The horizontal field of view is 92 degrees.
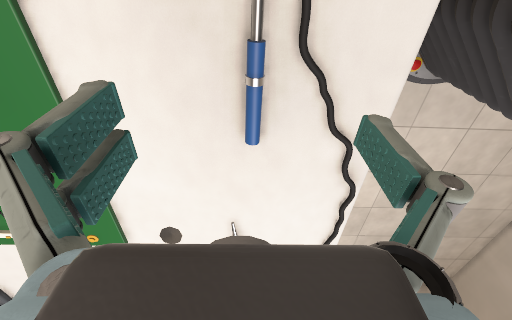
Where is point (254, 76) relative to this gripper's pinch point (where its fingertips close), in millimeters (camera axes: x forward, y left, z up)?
(172, -4, 84)

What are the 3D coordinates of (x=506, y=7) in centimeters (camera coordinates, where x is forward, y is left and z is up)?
(39.9, -40.1, 24.4)

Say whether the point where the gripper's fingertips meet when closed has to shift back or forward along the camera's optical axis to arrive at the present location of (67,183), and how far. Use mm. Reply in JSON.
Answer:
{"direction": "back", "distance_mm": 33}

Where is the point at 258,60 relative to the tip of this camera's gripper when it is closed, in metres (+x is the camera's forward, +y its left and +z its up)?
(0.161, -0.009, 0.099)

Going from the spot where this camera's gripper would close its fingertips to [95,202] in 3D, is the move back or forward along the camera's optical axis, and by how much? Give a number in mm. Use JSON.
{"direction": "back", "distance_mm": 27}

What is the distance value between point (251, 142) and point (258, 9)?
16.6cm

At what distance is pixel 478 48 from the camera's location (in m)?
0.518

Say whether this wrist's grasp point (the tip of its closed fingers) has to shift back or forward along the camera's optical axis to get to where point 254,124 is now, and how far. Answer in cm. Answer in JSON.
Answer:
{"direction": "forward", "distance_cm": 21.3}

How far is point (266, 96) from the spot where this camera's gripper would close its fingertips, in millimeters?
223

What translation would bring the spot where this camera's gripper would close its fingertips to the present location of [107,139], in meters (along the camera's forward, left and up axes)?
(-0.010, 0.066, -0.008)

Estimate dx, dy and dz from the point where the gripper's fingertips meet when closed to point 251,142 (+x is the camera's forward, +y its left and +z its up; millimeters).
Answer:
(231, 1, 8)

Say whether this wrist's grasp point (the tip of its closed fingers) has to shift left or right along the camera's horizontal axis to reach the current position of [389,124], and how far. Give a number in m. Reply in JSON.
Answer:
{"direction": "right", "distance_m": 0.070}

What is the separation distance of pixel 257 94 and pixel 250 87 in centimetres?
1.3

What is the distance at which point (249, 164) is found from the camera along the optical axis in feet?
1.365

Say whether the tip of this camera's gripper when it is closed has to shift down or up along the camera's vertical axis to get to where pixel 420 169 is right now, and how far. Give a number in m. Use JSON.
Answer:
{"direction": "down", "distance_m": 0.022}

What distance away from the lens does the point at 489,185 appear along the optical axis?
150.6 cm

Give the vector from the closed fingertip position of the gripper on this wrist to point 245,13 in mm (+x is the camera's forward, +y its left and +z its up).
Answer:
(150, 6, 147)

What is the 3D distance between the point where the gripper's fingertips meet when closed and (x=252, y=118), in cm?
21.1

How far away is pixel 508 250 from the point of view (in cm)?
173.5
